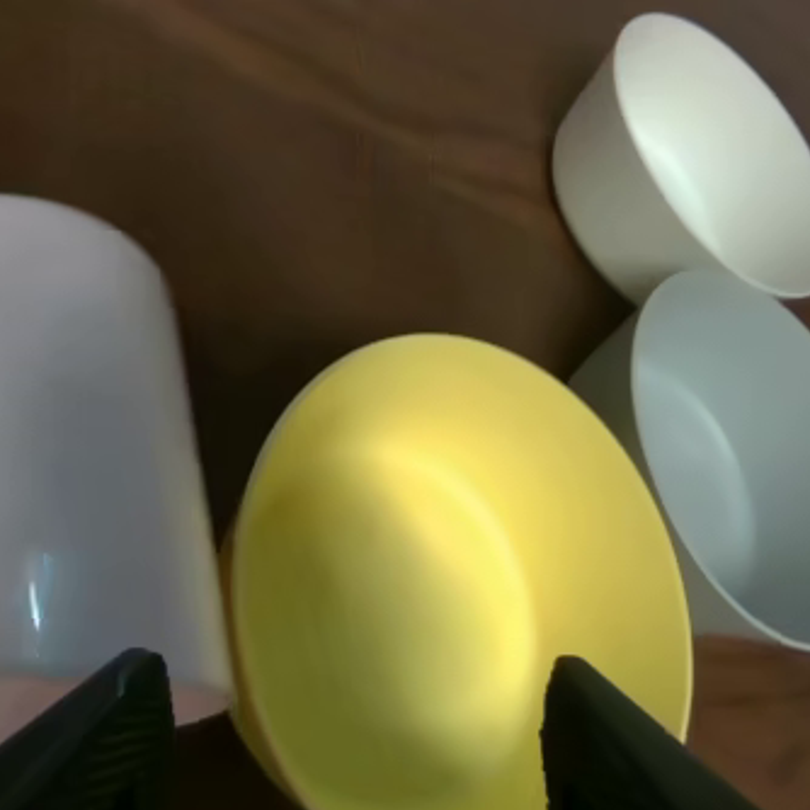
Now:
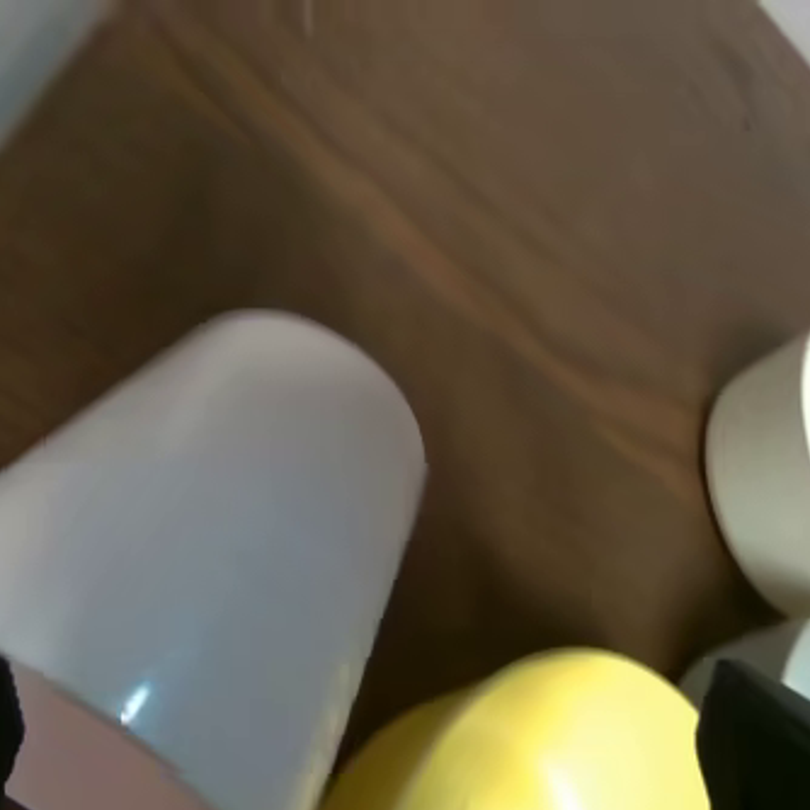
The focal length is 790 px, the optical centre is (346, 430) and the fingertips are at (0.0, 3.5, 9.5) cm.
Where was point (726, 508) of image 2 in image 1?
[581, 230]
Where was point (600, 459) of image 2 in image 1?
[447, 210]
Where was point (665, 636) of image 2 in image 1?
[544, 356]
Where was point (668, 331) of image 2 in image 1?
[493, 76]
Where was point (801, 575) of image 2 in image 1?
[654, 268]
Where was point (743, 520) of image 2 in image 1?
[596, 235]
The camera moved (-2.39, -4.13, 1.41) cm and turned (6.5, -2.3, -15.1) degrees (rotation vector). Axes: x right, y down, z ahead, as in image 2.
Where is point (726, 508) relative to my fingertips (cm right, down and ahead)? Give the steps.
Same point in image 1: (581, 230)
Lens distortion: small
With the camera's turn undone = (581, 230) rotated by (-6.5, 2.3, 15.1) degrees = (644, 391)
Shift in y = 391 - 508 = -117 px
Pixels from centre = 391 - 430 = -39 px
Depth = (focal length · move down - pixels from centre · move ahead) / shift = (790 · (-4.13) - (-39) · 1.41) / (-117) = (-3262.7 - (-54.99)) / (-117) = -3207.71 / (-117) = 27.4 cm
Right of the camera = (x - centre x) · depth / focal length = (726 - 346) · 27.4 / 790 = 13.2 cm
Down from the camera = (y - centre y) · depth / focal length = (508 - 430) · 27.4 / 790 = 2.7 cm
From the fingertips = (right, down, depth) - fingertips = (13.2, 2.7, 27.4) - (0.0, 3.5, 9.5) = (13.2, -0.8, 17.9) cm
Between the fingers? no
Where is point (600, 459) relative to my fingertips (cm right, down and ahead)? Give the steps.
Same point in image 1: (447, 210)
Lens distortion: small
With the camera's turn undone = (447, 210) rotated by (-6.5, 2.3, 15.1) degrees = (518, 339)
Shift in y = 339 - 459 = -120 px
Pixels from centre = 339 - 430 = -91 px
Depth = (focal length · move down - pixels from centre · move ahead) / shift = (790 · (-4.13) - (-91) · 1.41) / (-120) = (-3262.7 - (-128.31)) / (-120) = -3134.39 / (-120) = 26.1 cm
Right of the camera = (x - centre x) · depth / focal length = (600 - 346) · 26.1 / 790 = 8.4 cm
Down from the camera = (y - centre y) · depth / focal length = (459 - 430) · 26.1 / 790 = 1.0 cm
From the fingertips = (right, down, depth) - fingertips = (8.4, 1.0, 26.1) - (0.0, 3.5, 9.5) = (8.4, -2.5, 16.6) cm
Between the fingers? no
